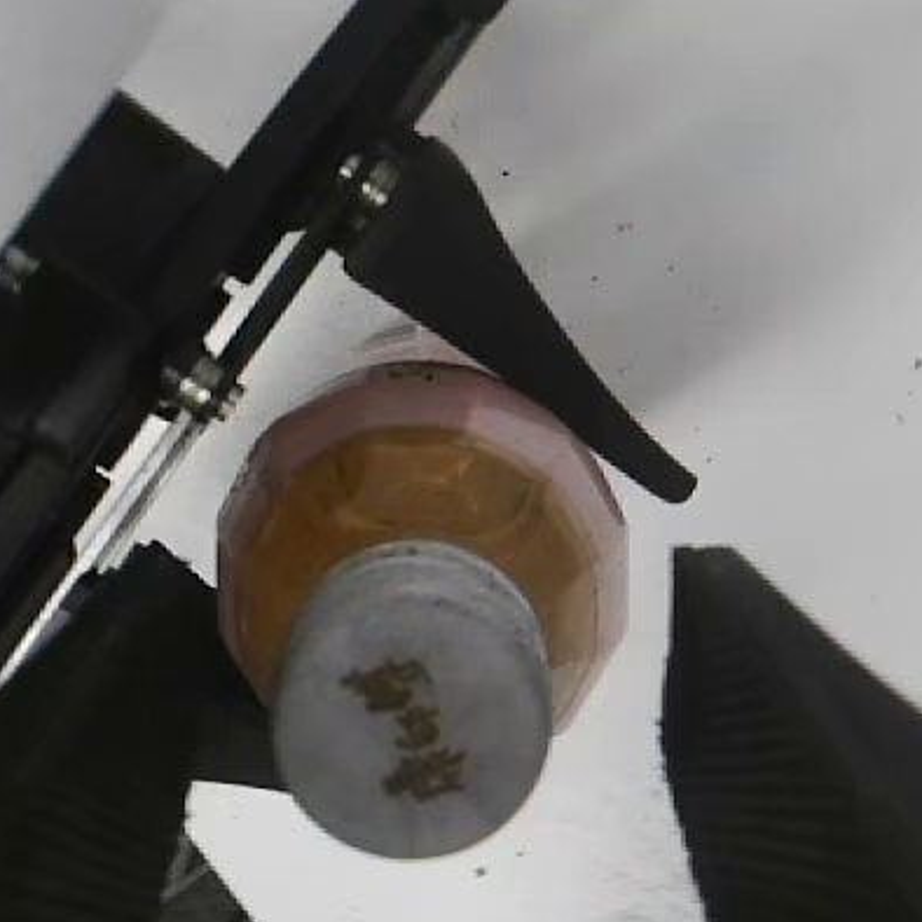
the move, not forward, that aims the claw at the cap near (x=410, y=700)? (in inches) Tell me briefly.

Move 0.1 inches left and 0.0 inches down.

